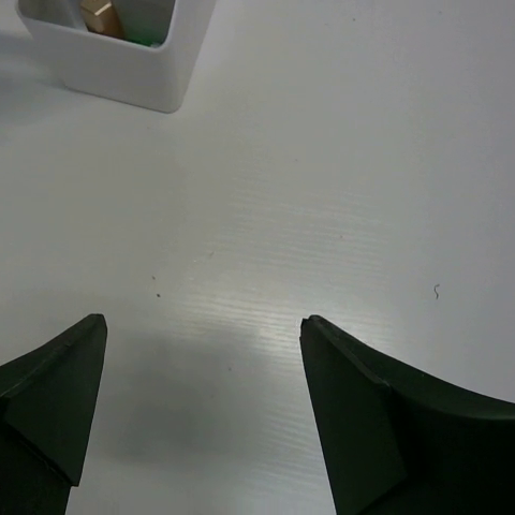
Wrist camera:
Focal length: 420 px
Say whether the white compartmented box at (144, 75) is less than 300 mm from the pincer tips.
yes
